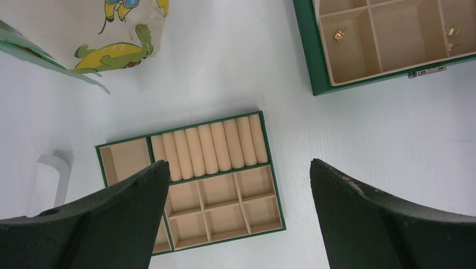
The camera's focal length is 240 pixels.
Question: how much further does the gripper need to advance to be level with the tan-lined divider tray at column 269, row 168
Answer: 8.3 cm.

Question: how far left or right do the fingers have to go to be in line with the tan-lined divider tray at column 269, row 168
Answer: Right: 3.8 cm.

